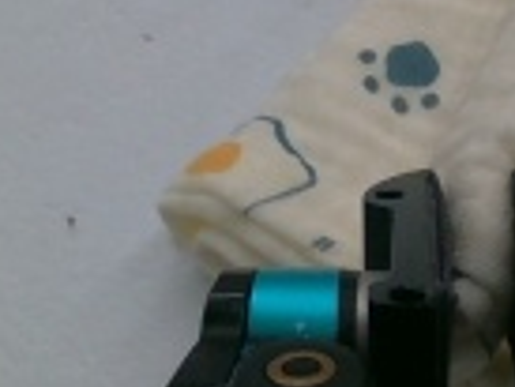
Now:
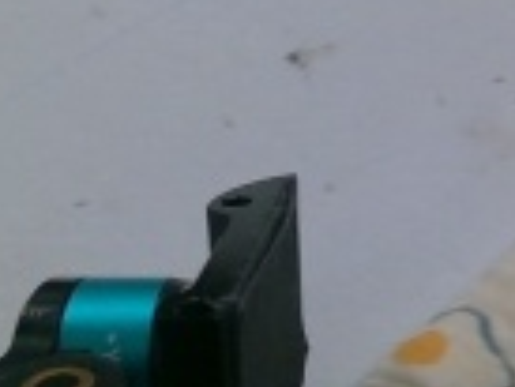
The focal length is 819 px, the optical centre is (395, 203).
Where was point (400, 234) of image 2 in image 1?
[220, 72]
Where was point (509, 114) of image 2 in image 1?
out of view
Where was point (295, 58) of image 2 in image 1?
out of view
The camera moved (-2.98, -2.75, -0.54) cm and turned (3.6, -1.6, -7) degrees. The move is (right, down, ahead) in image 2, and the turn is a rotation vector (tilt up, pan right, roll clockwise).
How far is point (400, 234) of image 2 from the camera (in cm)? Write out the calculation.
Match in image 1: (220, 72)
Lens distortion: small
Corrected for the turn = (220, 72) rotated by (-3.6, 1.6, 7) degrees = (259, 106)
Disparity in x = 259 − 400 = -141 px
Pixels from centre = 259 − 395 = -136 px
Depth = (focal length × move right − pixels from centre × move ahead) ÷ disparity = (819 × (-2.98) − (-136) × (-0.54)) ÷ (-141) = (-2440.62 − 73.44) ÷ (-141) = -2514.06 ÷ (-141) = 17.8 cm
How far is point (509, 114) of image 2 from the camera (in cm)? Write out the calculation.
Match in image 1: out of view, so can't triangulate
Estimated depth ≈ 20.2 cm
